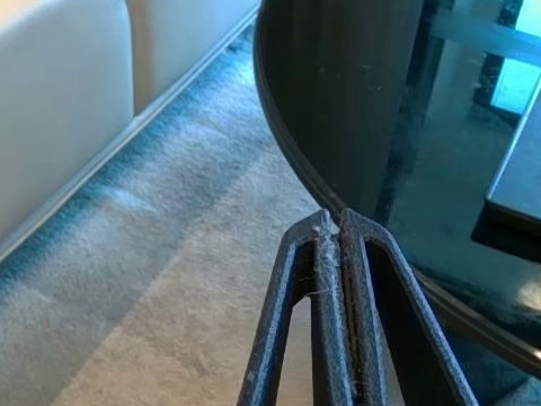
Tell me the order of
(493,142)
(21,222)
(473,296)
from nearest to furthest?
(473,296) < (493,142) < (21,222)

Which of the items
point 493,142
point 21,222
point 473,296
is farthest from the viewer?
point 21,222

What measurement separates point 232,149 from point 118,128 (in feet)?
0.78

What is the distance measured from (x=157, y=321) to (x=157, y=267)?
98mm

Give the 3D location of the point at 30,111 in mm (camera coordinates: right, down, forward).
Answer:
(-284, -107, 888)

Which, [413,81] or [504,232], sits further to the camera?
[413,81]

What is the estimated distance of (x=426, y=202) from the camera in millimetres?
571

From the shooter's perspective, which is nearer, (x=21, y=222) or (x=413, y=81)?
(x=413, y=81)

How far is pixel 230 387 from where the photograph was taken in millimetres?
934

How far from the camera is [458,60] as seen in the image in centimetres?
73.0

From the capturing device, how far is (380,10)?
79.4 centimetres

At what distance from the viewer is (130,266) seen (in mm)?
1099

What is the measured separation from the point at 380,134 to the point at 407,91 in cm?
7.5

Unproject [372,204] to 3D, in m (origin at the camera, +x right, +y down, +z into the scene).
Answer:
(0.078, 0.003, 0.564)

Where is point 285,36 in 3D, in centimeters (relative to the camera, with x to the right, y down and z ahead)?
(1.5, -16.1, 74.6)

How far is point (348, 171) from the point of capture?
0.59 m

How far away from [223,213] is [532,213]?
27.30 inches

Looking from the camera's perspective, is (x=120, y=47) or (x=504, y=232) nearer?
(x=504, y=232)

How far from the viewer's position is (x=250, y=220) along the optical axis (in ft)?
3.85

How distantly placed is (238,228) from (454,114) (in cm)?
55.4

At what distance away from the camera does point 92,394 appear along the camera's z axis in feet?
3.04

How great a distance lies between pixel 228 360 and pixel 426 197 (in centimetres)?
48.4

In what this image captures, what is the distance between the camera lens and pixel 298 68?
2.317 feet
